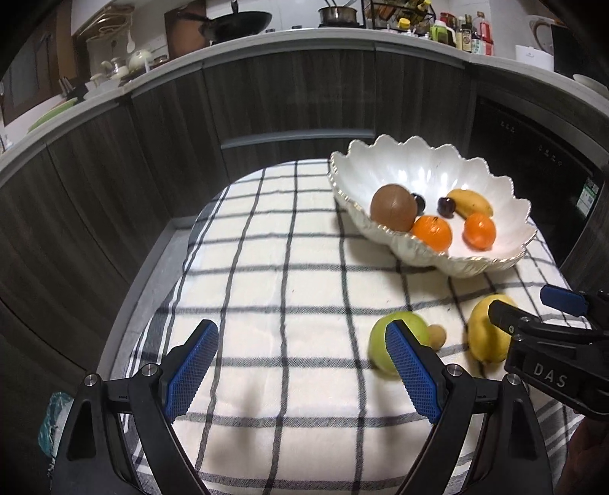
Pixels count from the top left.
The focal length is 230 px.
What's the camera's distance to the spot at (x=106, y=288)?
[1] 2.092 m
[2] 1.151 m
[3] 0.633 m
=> 3
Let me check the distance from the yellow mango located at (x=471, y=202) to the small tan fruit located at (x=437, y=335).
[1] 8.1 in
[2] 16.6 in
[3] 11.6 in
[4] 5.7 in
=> 1
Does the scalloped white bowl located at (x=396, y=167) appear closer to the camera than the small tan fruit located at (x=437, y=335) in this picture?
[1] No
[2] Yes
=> 1
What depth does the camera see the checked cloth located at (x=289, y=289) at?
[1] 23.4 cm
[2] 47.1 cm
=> 1
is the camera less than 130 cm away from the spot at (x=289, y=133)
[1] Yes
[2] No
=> 1
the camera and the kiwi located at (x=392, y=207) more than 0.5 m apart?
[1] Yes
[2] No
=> 2
